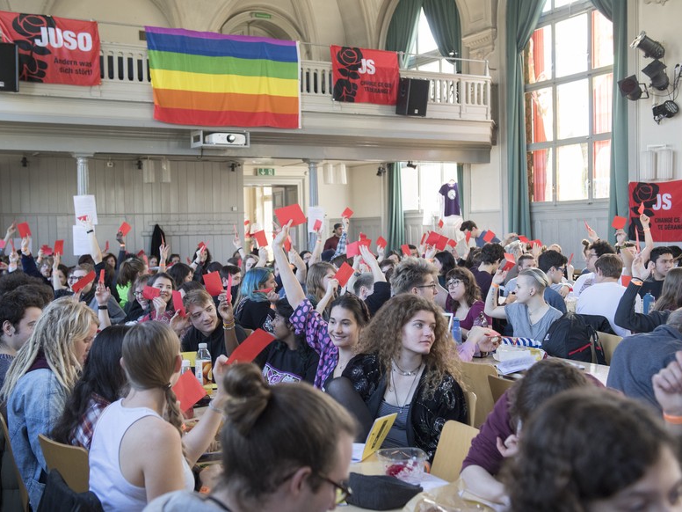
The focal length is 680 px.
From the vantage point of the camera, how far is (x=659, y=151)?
33.5 feet

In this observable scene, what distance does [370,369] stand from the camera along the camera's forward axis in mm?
3145

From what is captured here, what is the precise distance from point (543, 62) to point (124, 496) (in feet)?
41.1

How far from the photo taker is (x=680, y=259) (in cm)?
698

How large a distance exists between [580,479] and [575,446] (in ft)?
0.14

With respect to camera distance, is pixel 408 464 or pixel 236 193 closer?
pixel 408 464

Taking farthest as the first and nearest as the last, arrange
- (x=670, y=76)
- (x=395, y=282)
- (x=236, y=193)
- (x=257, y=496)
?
(x=236, y=193), (x=670, y=76), (x=395, y=282), (x=257, y=496)

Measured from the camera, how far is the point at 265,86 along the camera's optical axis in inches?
435

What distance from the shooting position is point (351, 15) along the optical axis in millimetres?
16563

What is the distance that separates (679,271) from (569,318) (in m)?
0.73

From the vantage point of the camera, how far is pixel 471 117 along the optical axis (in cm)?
1289

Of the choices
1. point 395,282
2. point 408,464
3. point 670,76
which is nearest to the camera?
point 408,464

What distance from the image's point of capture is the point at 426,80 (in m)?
12.2

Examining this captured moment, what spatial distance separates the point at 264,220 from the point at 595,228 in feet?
32.8

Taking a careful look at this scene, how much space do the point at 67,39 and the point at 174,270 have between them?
5.42 m

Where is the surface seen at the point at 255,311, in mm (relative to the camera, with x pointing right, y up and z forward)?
(-617, -402, 4862)

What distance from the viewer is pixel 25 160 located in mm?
13324

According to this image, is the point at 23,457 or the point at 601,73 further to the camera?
the point at 601,73

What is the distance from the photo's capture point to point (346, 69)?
1163cm

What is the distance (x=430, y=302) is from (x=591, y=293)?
2.57 metres

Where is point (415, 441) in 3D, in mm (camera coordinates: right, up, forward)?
(319, -794, 2903)

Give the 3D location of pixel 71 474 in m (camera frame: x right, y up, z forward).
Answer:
(-0.95, -0.77, 2.37)

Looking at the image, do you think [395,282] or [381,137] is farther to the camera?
[381,137]
